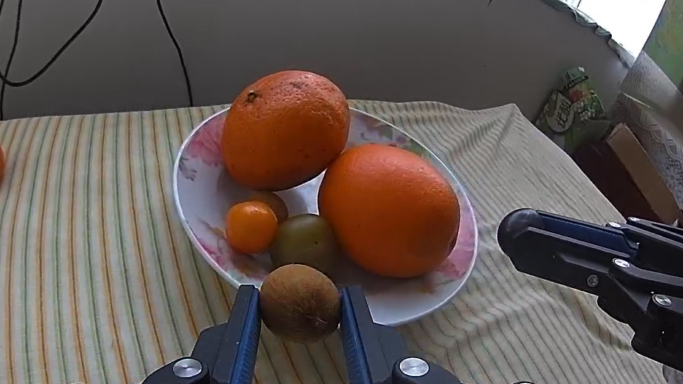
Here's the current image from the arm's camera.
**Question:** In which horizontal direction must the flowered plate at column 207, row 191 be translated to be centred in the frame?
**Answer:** right

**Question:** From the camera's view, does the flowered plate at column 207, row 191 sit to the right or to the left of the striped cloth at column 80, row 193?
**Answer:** right

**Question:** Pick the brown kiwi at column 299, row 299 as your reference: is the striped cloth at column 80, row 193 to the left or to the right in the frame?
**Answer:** left

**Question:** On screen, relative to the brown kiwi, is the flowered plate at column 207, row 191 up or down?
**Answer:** up

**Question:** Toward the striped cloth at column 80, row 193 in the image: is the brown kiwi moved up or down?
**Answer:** up

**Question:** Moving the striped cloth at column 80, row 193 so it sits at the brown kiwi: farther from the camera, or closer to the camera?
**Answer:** closer

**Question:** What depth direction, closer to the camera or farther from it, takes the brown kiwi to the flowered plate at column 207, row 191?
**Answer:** farther

